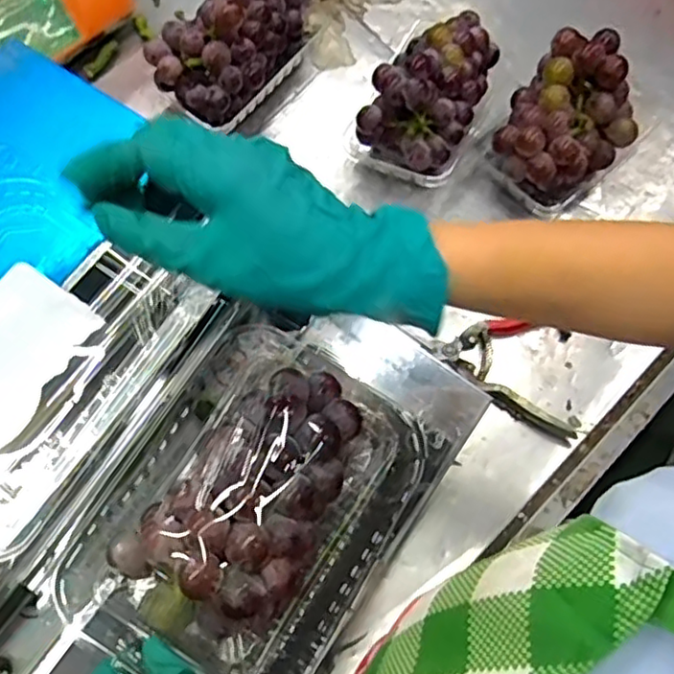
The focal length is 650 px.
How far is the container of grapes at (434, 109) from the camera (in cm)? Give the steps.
Endpoints: (468, 10), (402, 181)
True size ~ 17.5 cm
Size in the image = sqrt((468 - 402)**2 + (181 - 10)**2) = 183 px
Depth = focal length * true size / size in the image = 650 * 17.5 / 183 = 62.2 cm
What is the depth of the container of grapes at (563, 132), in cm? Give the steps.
Endpoints: (619, 34), (507, 192)
True size ~ 18.0 cm
Size in the image = sqrt((619 - 507)**2 + (192 - 34)**2) = 194 px
Depth = focal length * true size / size in the image = 650 * 18.0 / 194 = 60.3 cm
